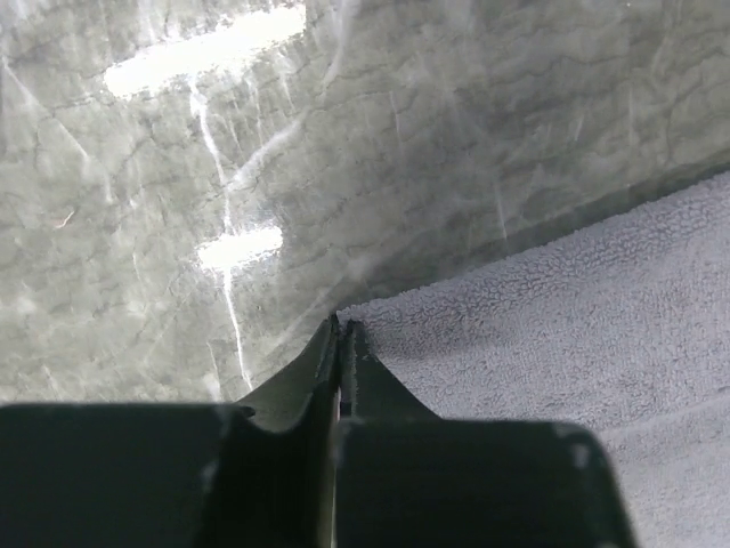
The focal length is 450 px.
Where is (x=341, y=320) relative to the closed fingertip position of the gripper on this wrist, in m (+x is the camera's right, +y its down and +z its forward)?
(-0.001, -0.003, -0.001)

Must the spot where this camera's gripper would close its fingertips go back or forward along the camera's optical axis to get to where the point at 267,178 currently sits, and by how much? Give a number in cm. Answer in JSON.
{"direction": "back", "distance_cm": 2.2}

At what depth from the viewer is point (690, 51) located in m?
0.112

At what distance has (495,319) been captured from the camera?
0.147 m

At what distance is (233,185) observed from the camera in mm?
128

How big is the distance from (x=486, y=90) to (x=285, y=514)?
0.108 meters

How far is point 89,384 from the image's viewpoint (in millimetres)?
163

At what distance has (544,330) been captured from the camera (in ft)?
0.487

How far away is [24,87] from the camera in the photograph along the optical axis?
0.114 meters

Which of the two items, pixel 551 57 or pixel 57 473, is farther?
pixel 551 57

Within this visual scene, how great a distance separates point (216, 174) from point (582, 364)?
13.5 centimetres

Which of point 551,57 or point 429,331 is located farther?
point 429,331

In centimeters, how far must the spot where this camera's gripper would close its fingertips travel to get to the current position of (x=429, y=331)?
2.8

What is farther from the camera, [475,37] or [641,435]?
[641,435]

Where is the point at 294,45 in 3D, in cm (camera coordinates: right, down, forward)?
(-1.7, -5.8, 11.1)

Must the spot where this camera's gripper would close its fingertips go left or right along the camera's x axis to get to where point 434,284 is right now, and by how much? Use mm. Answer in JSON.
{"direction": "right", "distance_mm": 29}

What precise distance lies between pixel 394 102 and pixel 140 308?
104mm

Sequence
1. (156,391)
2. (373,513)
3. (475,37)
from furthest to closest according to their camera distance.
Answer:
(156,391)
(475,37)
(373,513)

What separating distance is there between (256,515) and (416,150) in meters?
0.102

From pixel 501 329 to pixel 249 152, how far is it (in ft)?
0.317

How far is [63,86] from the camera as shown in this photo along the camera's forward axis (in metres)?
0.114

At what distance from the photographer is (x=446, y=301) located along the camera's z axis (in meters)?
0.145

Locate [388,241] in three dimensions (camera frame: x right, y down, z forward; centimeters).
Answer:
(0.8, -1.1, 13.7)

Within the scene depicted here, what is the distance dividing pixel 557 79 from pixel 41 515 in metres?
0.130

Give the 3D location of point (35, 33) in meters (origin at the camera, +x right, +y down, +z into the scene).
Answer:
(-0.080, -0.060, 0.109)

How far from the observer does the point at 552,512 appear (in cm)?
2.9

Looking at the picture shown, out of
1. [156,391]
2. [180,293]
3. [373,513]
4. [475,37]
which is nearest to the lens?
[373,513]
